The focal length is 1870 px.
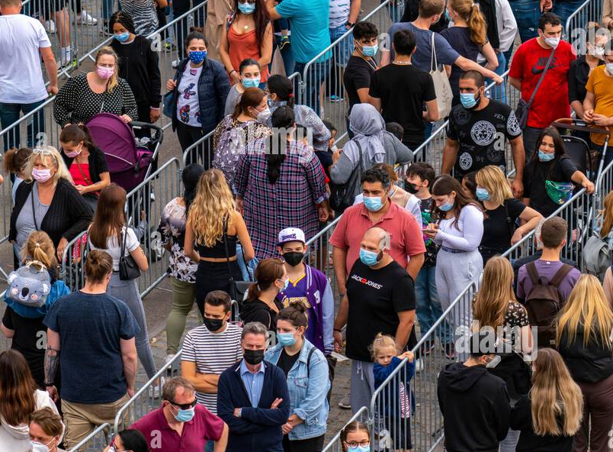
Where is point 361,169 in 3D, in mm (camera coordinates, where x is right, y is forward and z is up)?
(416, 14028, 421)

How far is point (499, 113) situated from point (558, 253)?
2.26m

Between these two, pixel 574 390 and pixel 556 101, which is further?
pixel 556 101

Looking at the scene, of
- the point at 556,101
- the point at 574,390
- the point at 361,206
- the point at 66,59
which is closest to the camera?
the point at 574,390

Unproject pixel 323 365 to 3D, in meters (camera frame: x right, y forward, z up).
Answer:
(0.11, 11.60, -0.86)

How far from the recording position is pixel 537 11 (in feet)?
57.1

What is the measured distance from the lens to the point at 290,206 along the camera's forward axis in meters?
14.0

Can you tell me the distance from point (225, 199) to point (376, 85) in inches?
95.2

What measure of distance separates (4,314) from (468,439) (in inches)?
133

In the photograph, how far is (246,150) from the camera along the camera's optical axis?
1400 cm

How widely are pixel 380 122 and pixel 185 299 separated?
1998 millimetres

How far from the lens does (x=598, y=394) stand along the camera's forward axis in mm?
11723

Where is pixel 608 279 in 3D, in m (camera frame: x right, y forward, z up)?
(1.97, 12.27, -0.35)

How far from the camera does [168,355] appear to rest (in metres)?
13.8

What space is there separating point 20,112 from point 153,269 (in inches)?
79.3

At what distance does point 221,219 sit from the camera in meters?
13.0

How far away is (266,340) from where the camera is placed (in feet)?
37.0

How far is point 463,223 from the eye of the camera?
43.2 feet

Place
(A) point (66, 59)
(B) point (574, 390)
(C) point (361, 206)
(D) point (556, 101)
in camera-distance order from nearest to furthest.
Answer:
(B) point (574, 390), (C) point (361, 206), (D) point (556, 101), (A) point (66, 59)

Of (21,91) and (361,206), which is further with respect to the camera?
(21,91)

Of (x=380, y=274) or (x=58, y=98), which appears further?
(x=58, y=98)

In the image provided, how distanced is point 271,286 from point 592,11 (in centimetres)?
710

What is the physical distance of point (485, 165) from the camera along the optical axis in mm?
14349
